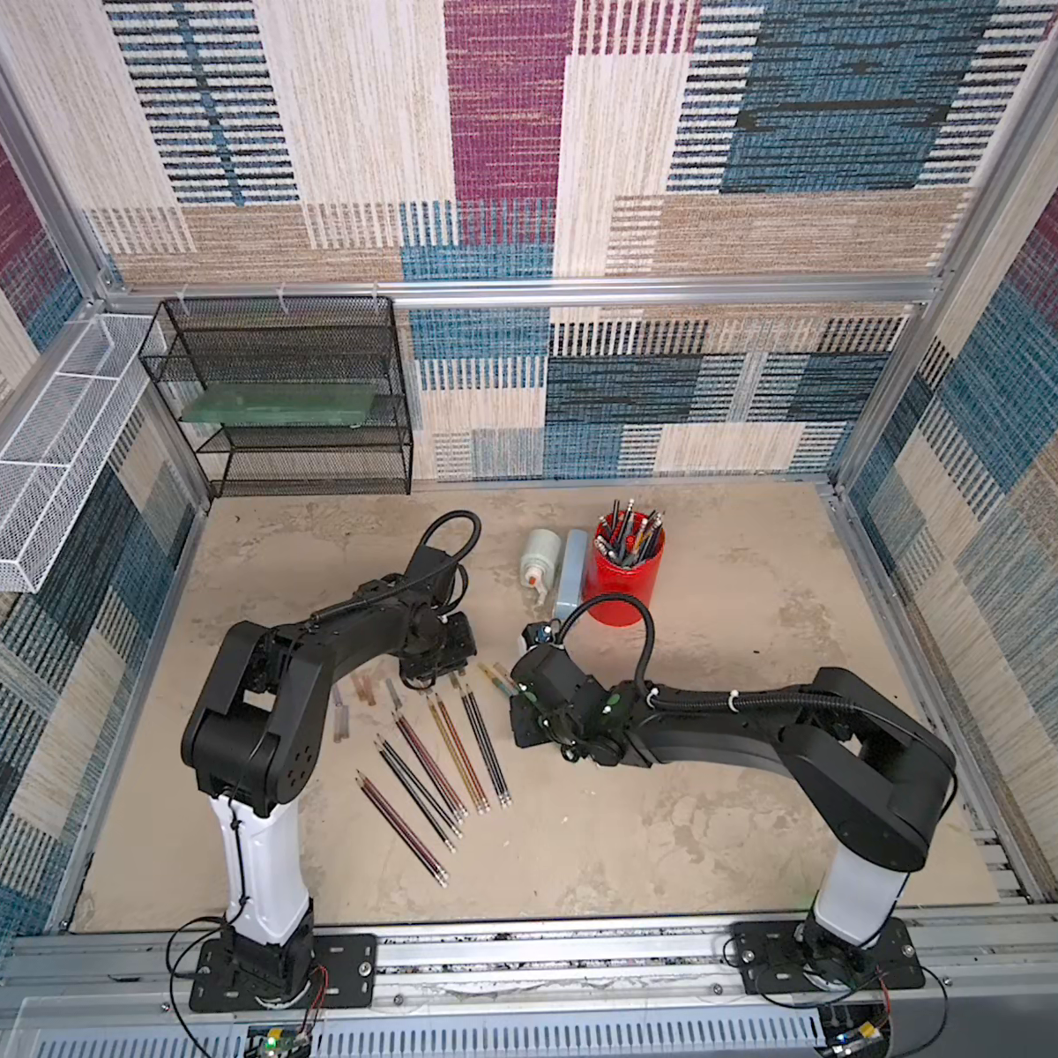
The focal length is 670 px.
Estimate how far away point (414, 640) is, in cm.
75.0
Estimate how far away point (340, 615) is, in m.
0.648
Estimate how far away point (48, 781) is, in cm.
83.6
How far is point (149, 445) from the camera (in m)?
1.106
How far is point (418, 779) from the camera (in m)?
0.888
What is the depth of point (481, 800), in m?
0.870
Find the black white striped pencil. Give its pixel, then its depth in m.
(389, 762), 0.901 m
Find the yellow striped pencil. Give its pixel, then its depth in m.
(433, 706), 0.956 m
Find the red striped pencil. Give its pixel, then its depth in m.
(379, 795), 0.872 m
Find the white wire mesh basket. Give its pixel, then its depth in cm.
(11, 537), 71.3 cm
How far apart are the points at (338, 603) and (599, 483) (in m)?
0.737
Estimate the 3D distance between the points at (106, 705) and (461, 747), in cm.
51.6
